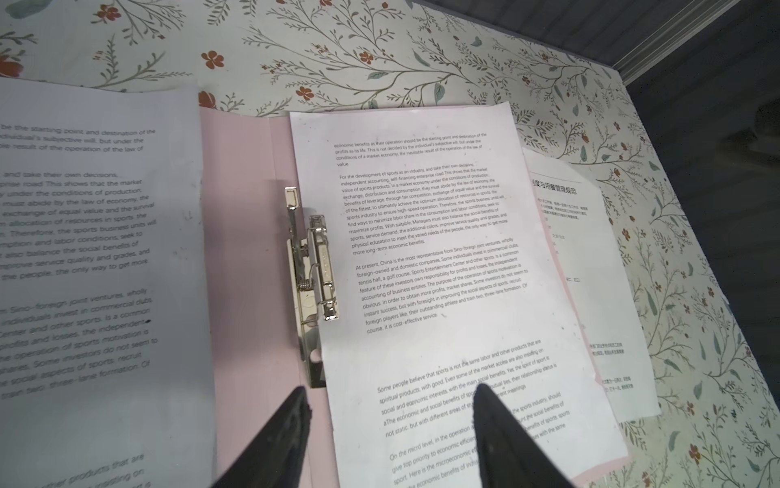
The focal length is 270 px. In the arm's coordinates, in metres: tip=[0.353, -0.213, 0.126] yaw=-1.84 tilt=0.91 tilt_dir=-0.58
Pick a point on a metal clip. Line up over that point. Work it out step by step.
Metal clip: pixel (315, 302)
Where the gripper would land: (330, 384)
Gap right in the image ≈ -0.015 m
Gap up in the image ≈ 0.049 m
Image right, in the arm's axes = (cos(yaw), sin(yaw)) = (cos(-1.84), sin(-1.84)) = (-0.266, -0.964)
Image up, in the arm's axes = (-sin(yaw), cos(yaw)) = (0.964, -0.266)
Move = gap right × image right + gap up × image up = -0.015 × (-0.266, -0.964) + 0.049 × (0.964, -0.266) = (0.051, 0.001) m
Goal = tip + move = (0.353, -0.213) + (0.051, 0.001) = (0.404, -0.212) m
Length of the move = √(0.051² + 0.001²) = 0.051 m
Already lined up (within 0.02 m)? 0.051 ≥ 0.02, so no
